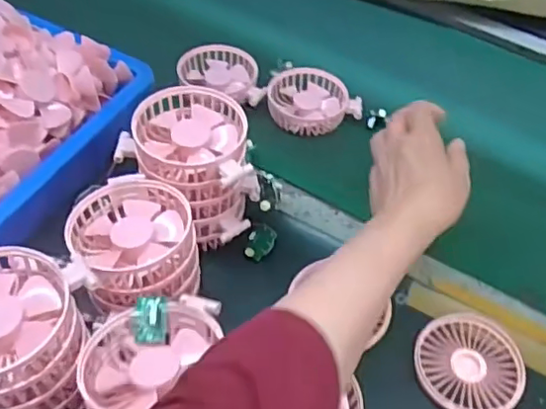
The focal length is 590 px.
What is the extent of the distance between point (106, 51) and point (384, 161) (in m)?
0.297

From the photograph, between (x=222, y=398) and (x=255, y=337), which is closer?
(x=222, y=398)

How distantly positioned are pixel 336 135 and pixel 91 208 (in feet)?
0.991

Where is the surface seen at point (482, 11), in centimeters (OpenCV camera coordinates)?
(29.1, -26.9, 81.1)

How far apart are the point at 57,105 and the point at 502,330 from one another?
1.444ft

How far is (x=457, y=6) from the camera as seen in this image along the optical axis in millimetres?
818

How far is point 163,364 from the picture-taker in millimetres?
386

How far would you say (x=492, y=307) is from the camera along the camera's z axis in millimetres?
515

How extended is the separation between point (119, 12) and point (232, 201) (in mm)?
443

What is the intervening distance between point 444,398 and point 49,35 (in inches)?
19.67

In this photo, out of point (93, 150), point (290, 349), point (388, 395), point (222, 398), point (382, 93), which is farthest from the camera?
point (382, 93)

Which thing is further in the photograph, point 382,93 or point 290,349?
point 382,93

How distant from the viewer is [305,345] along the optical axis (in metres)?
0.326

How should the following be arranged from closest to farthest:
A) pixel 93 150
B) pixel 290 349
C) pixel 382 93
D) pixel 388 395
pixel 290 349 < pixel 388 395 < pixel 93 150 < pixel 382 93

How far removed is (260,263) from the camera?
1.771 feet

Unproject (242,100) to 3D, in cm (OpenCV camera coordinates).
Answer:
(-3.3, -11.7, 66.7)

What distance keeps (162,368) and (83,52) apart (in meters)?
0.332

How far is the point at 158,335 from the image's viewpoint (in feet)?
1.318

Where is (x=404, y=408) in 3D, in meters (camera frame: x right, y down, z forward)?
(0.102, 0.159, 0.458)

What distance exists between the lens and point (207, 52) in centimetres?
72.3

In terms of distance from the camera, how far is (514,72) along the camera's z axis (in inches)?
28.70

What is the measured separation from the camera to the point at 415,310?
0.507 meters

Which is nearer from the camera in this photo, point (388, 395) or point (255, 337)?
point (255, 337)
